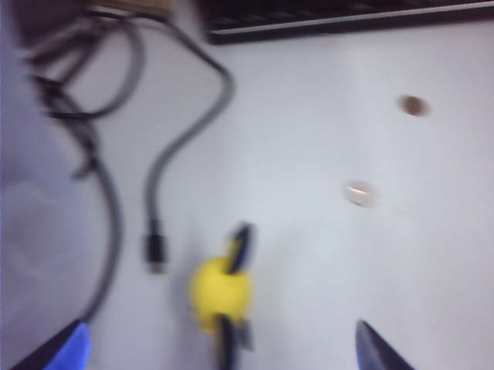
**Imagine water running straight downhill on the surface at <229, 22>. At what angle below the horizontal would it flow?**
39°

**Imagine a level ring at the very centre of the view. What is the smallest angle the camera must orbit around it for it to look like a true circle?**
29°

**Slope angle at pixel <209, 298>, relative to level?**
39°

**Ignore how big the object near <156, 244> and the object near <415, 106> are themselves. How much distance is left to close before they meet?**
13.4 centimeters

